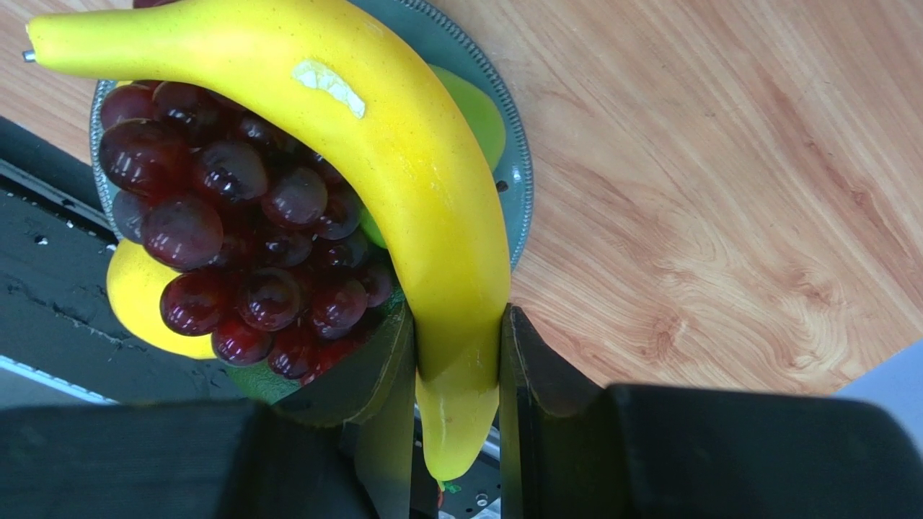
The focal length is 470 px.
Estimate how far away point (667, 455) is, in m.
0.031
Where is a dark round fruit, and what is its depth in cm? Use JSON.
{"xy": [181, 228], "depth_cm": 12.0}
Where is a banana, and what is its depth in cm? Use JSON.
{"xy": [306, 60], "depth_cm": 9.4}
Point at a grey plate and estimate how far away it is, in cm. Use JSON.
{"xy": [437, 38], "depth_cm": 20.5}
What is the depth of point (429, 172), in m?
0.104
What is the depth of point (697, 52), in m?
0.233
